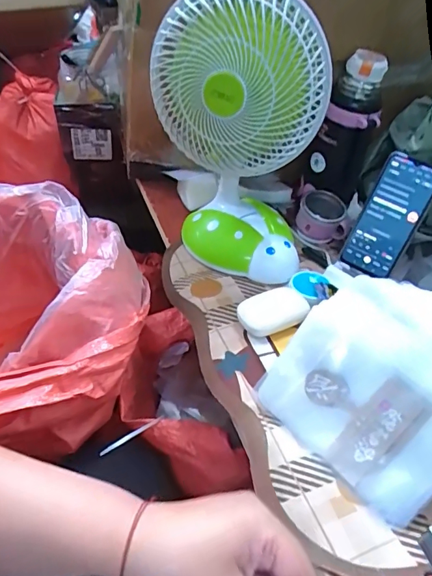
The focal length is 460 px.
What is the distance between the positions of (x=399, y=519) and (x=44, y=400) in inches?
13.90

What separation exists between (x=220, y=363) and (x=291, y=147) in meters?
0.28

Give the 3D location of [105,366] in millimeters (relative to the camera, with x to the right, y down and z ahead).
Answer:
(-123, 87, 507)

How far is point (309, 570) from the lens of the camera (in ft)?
0.95

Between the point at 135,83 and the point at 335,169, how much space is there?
36.6 cm

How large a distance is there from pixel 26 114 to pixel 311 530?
0.89 meters

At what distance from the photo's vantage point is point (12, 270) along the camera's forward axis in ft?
1.94

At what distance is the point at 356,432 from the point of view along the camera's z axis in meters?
0.45

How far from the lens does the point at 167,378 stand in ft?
2.38

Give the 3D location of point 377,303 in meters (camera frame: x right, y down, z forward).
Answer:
(0.168, 0.016, 0.484)

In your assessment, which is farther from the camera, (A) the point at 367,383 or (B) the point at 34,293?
(B) the point at 34,293

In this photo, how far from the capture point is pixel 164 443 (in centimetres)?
58.1

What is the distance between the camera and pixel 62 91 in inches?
32.62

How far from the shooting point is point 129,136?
818 millimetres

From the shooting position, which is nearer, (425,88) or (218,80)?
(218,80)

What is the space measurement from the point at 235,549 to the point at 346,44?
0.68 m

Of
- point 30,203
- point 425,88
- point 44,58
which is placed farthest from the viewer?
point 44,58

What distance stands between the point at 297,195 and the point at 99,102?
393 millimetres

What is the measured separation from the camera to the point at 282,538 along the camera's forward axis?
0.29m

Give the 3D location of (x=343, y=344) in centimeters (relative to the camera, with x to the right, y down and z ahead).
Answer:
(12.8, 5.6, 46.1)

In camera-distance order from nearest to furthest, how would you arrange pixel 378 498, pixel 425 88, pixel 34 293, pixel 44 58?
1. pixel 378 498
2. pixel 34 293
3. pixel 425 88
4. pixel 44 58

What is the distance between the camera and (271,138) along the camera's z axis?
553 millimetres
